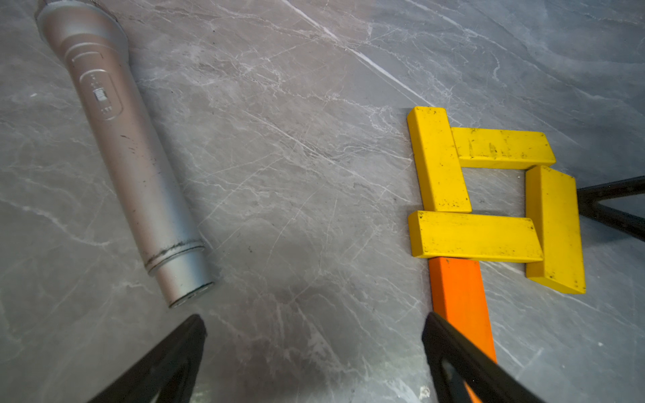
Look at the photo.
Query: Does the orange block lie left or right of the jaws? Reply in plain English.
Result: Right, judging by the image.
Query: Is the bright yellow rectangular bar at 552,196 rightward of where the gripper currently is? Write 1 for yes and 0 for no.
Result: 1
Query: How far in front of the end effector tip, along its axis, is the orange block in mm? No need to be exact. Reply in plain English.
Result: Still 38 millimeters.
